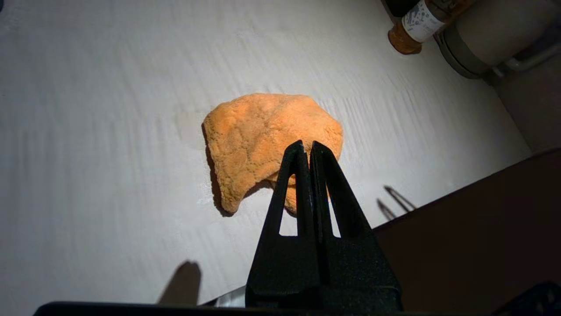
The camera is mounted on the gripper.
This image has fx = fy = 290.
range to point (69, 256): 24 centimetres.
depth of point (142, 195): 28 centimetres.
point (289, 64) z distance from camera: 43 centimetres.
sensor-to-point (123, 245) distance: 26 centimetres.
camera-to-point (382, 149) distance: 45 centimetres.
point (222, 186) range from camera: 29 centimetres.
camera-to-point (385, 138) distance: 47 centimetres.
